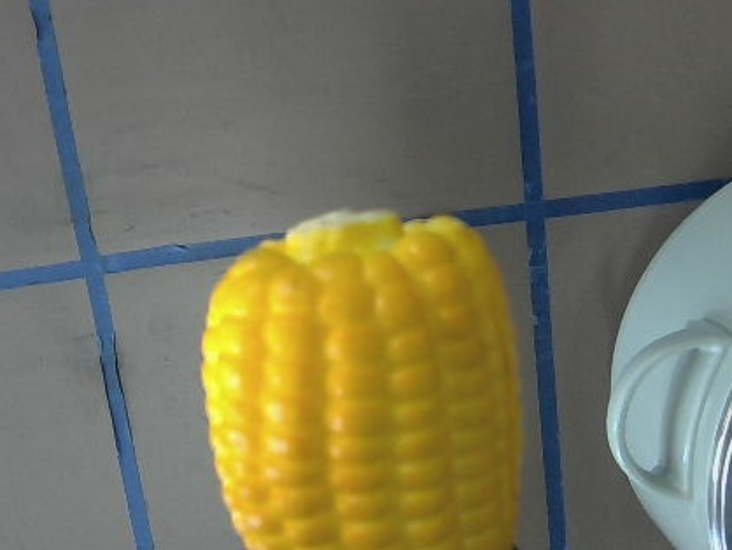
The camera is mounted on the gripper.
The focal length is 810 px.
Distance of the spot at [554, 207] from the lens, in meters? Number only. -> 0.434
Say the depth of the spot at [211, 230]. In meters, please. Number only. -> 0.430
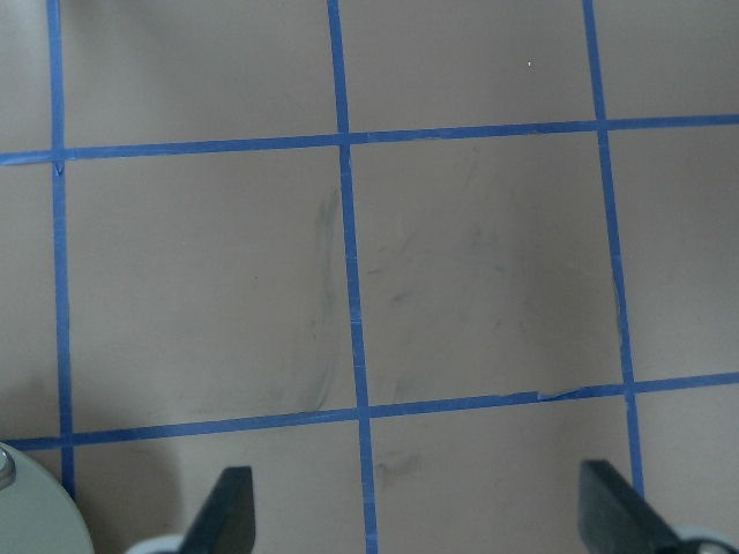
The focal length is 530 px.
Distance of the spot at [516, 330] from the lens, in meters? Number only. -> 0.470
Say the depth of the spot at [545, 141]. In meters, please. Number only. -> 0.483
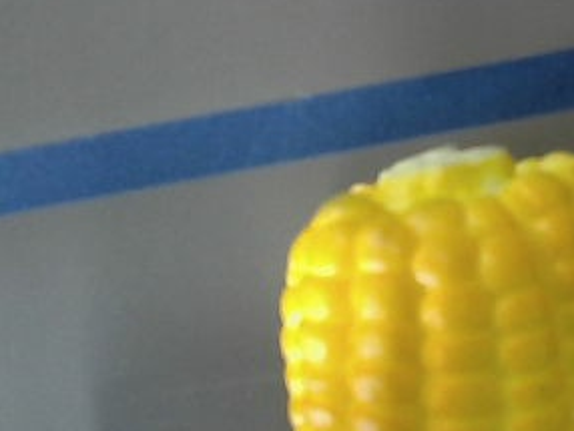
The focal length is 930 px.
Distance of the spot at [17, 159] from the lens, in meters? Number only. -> 0.154
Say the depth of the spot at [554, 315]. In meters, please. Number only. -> 0.108
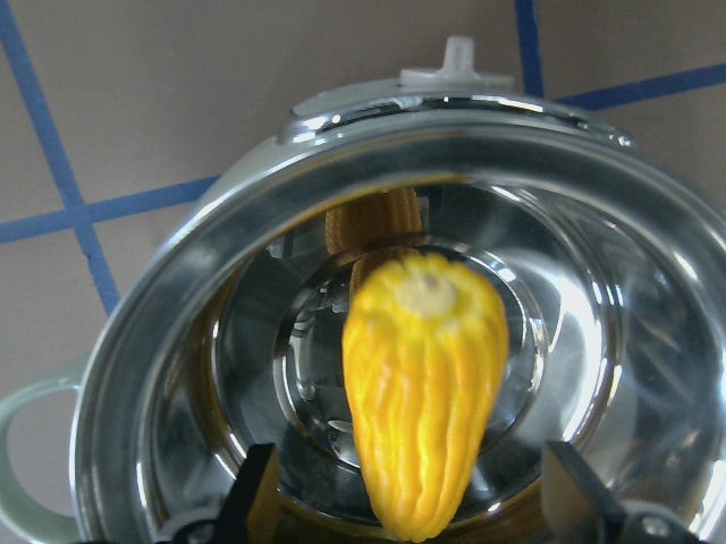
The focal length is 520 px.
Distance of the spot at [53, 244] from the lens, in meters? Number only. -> 0.267
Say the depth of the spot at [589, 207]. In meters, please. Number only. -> 0.158
